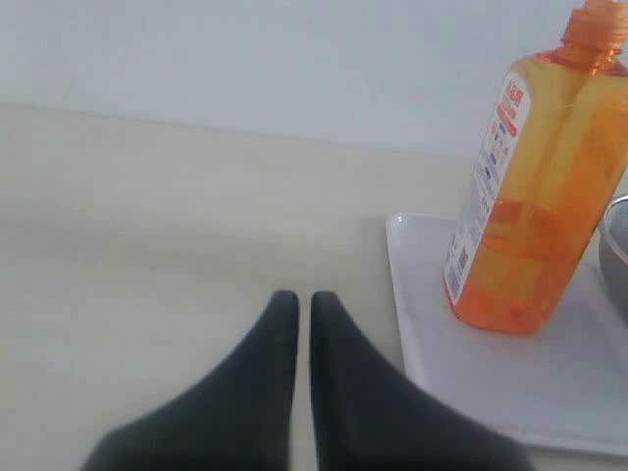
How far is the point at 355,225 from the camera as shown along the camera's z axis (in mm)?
507

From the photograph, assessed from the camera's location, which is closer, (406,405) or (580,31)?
(406,405)

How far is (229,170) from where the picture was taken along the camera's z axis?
1.898ft

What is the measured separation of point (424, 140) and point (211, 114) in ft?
0.965

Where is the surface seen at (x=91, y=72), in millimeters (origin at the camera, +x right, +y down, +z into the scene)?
(-282, -181, 625)

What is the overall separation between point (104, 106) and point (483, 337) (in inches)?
21.53

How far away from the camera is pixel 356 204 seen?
0.545 meters

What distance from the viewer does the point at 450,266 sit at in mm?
427

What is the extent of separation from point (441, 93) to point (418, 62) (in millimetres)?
53

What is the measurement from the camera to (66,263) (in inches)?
15.97

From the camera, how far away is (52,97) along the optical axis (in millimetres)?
646

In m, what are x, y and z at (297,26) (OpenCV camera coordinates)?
(-0.017, -0.226, 0.585)

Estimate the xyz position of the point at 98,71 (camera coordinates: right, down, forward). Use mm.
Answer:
(-273, -182, 623)

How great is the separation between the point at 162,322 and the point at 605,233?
37.0 centimetres

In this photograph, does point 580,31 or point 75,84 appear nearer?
point 580,31

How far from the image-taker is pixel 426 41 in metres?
0.594

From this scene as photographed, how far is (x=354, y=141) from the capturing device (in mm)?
675

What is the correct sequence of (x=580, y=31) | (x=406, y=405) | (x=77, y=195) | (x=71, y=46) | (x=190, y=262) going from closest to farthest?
(x=406, y=405) < (x=580, y=31) < (x=190, y=262) < (x=77, y=195) < (x=71, y=46)

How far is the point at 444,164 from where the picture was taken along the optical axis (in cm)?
66.4

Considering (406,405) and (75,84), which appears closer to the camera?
(406,405)

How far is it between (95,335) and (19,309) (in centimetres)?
6.4

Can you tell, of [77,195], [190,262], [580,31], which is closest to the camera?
[580,31]

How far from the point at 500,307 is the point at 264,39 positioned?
41.3cm
